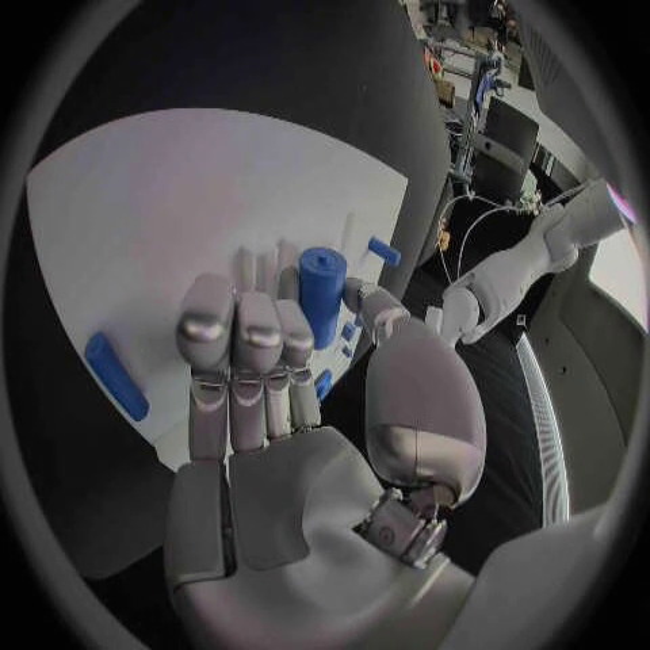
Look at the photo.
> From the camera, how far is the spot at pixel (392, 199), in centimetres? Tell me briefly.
I'd say 22.9 cm.
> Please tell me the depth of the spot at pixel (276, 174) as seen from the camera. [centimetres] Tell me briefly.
I'd estimate 9.9 cm.
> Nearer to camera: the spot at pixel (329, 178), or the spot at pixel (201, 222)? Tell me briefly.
The spot at pixel (201, 222) is nearer.
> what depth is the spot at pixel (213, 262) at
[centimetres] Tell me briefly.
It's roughly 9.5 cm from the lens.
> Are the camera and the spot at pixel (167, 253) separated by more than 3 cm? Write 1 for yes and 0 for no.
1
